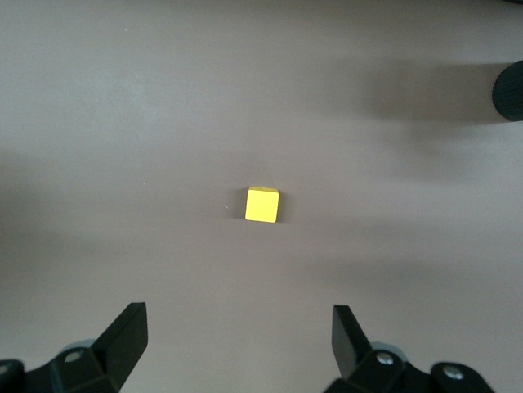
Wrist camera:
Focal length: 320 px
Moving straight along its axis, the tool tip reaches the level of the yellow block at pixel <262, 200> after 35.4 cm.
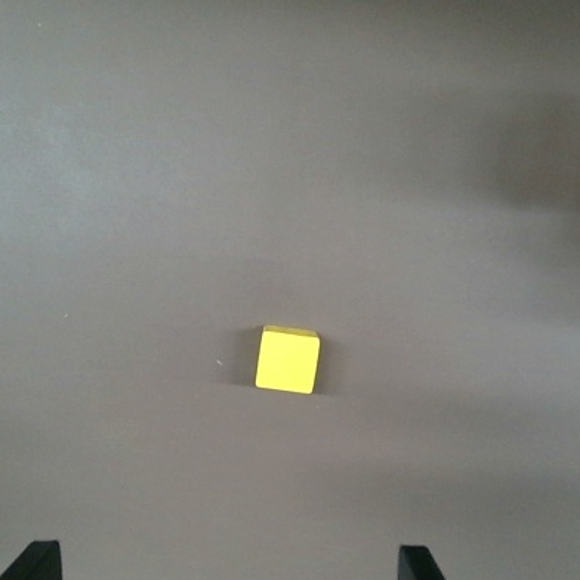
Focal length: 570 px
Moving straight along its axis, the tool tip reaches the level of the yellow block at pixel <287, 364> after 33.8 cm.
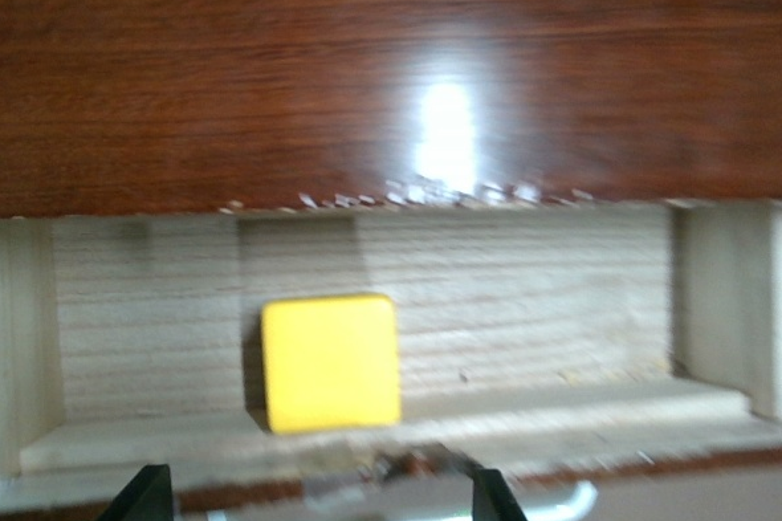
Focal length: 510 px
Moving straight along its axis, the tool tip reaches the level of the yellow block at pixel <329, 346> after 4.0 cm.
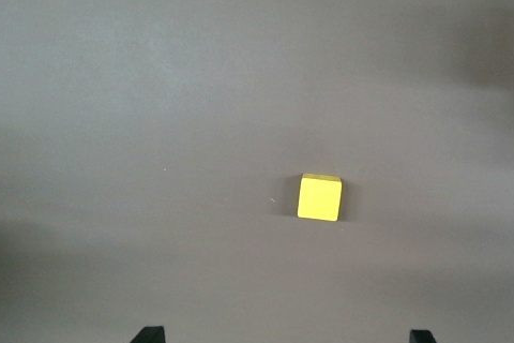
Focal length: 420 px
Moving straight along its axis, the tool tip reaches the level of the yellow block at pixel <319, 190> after 35.4 cm.
